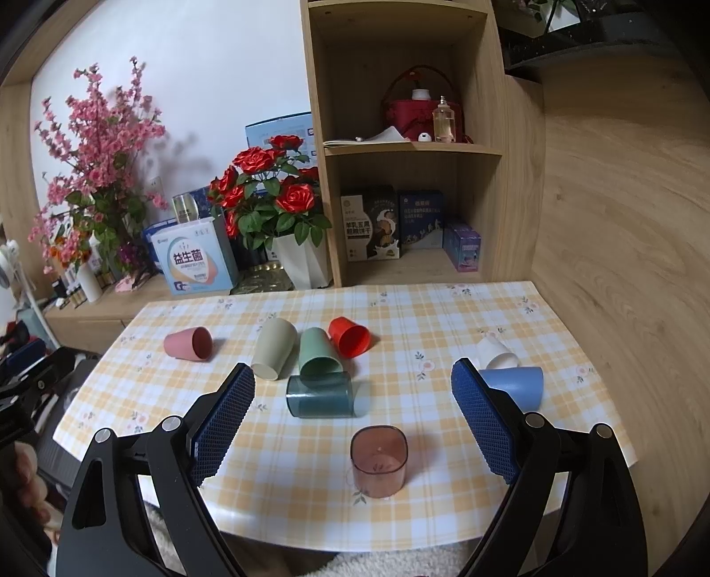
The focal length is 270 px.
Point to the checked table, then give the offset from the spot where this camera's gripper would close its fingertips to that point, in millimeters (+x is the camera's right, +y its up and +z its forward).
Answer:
(444,311), offset (212, 0, 468)

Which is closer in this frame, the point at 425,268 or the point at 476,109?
the point at 476,109

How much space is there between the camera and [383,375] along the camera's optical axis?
461 mm

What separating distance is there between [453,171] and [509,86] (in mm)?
439

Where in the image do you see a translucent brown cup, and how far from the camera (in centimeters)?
(378, 462), 32.0 centimeters

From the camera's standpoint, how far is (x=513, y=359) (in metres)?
0.388

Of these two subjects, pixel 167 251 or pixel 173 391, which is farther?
pixel 167 251

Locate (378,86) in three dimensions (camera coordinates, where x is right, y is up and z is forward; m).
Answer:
(0.091, 0.665, 0.686)

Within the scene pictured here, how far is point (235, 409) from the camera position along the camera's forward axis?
3.69 inches

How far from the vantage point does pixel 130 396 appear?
1.404ft

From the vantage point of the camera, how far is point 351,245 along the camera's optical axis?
0.875 meters

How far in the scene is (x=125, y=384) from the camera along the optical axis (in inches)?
17.94

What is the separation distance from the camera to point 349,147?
515 millimetres

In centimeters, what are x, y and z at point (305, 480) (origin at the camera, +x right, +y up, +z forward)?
(-6.0, -25.0, 30.7)

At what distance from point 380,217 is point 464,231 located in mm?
261

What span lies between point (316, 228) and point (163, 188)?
2.872 feet

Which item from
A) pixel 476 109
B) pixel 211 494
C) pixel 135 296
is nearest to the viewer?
pixel 211 494

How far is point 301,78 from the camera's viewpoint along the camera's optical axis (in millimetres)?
708

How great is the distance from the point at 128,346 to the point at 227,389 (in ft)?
2.481
